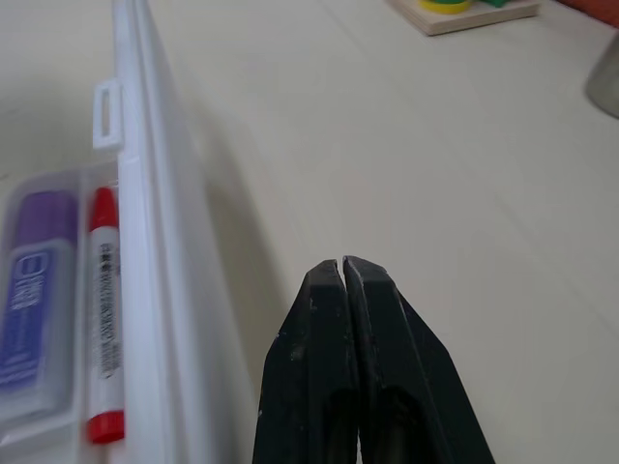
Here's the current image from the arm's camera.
The camera's distance to point (433, 50) comes out to 342mm.
The camera's distance to point (270, 149) comes out to 248mm.
The camera's distance to point (432, 147) comes out to 258mm.
The camera's distance to point (101, 438) comes out to 139mm.
The camera's distance to point (162, 291) comes out to 91mm.
The camera's distance to point (42, 220) comes out to 192mm.
The distance between the lens and point (234, 177) is 232mm.
